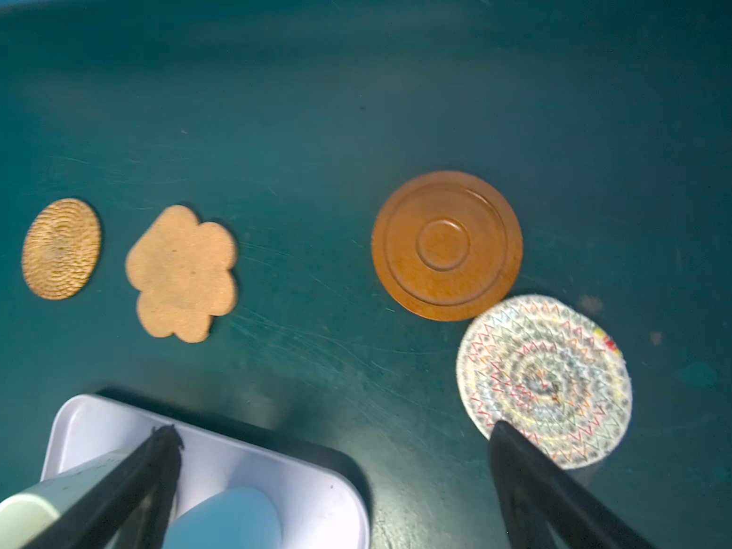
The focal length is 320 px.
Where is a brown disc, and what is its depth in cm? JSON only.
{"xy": [448, 234], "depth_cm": 25.0}
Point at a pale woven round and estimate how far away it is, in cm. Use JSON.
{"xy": [542, 375], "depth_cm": 21.9}
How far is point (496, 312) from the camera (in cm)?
23.1
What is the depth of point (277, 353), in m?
0.28
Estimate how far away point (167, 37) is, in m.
0.36
